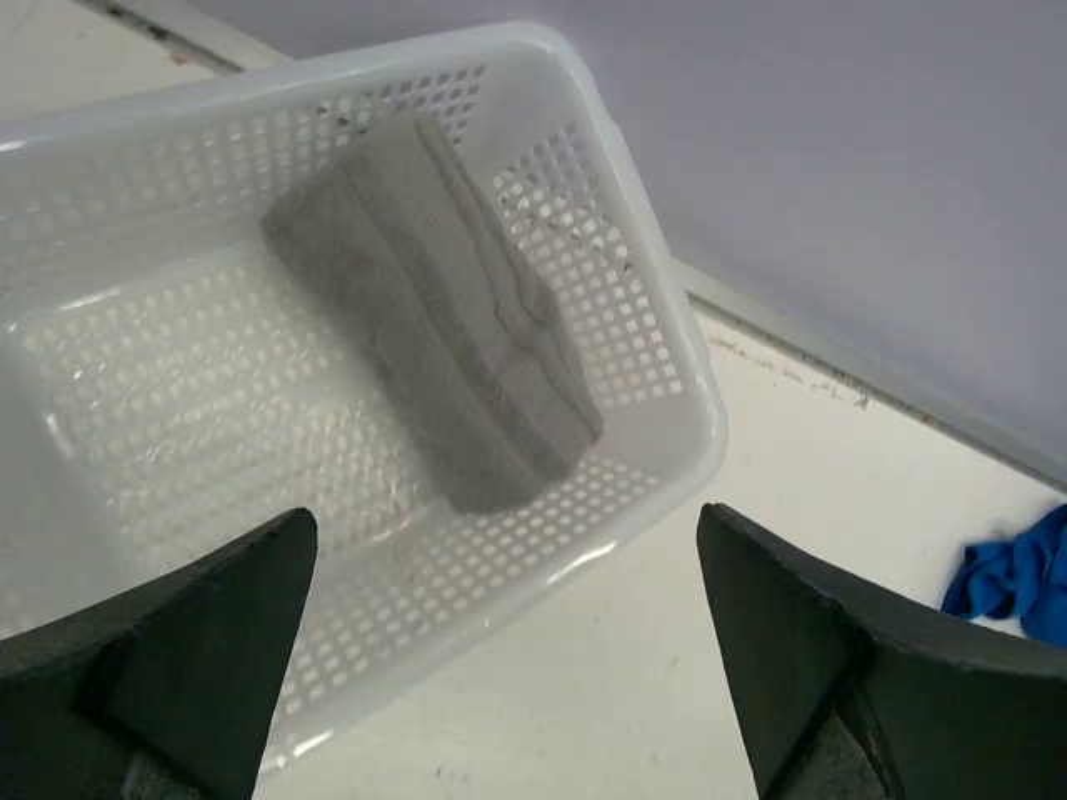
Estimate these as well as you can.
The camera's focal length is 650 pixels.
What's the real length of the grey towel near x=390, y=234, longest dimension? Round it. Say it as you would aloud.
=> Seven inches.
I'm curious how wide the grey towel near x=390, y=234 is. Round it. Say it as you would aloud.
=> Four inches.
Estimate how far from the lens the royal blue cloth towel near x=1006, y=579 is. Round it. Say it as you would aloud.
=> Twenty-four inches.
